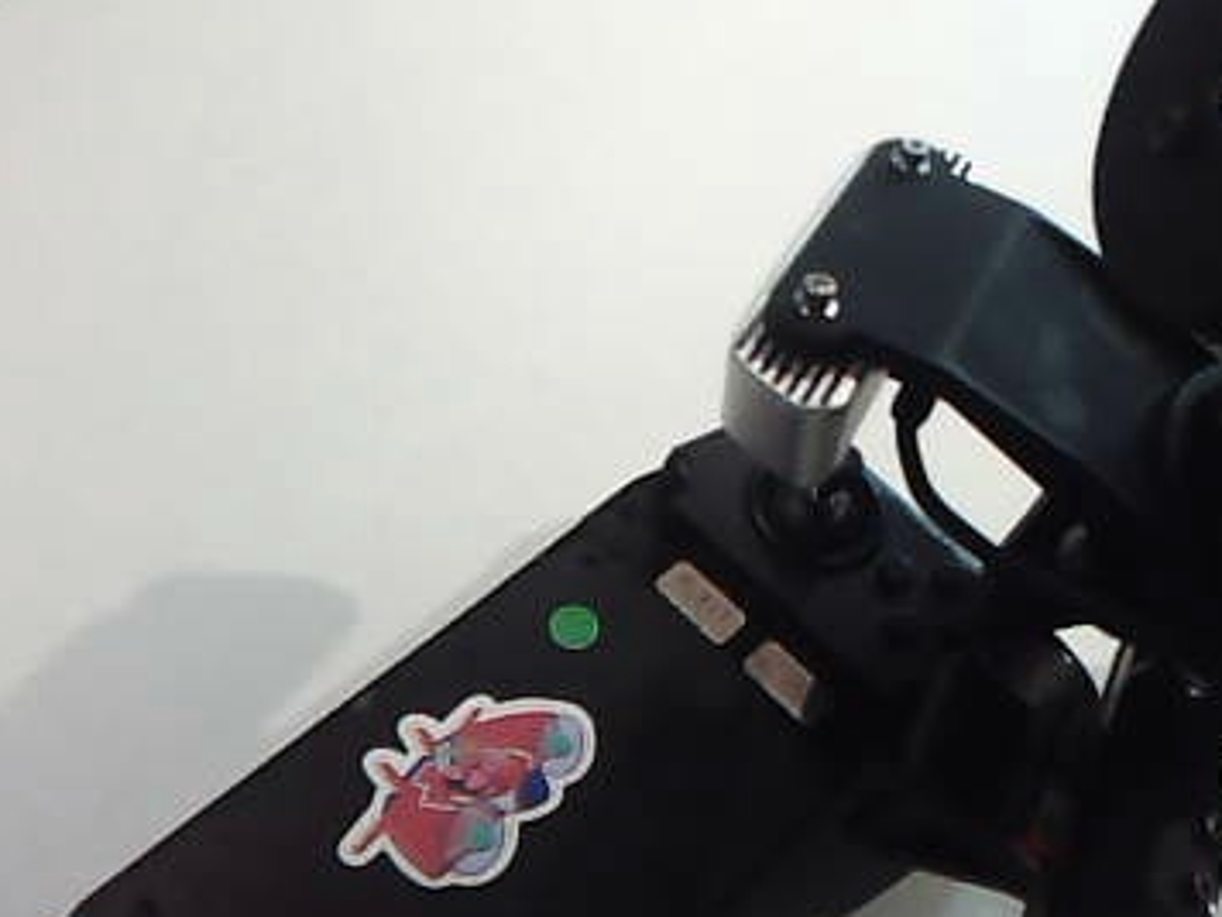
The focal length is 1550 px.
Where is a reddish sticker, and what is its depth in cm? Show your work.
Position in the image: (475, 771)
Opposite edges: (440, 887), (494, 702)
Size in pixels = √((494 - 440)² + (887 - 702)²) = 193 px
Physical size ≈ 3.5 cm
Depth = focal length × physical size / size in pixels = 1550 × 3.5 / 193 = 28.1 cm
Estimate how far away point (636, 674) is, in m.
0.307
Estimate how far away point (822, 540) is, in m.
0.324
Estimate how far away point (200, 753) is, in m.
0.303
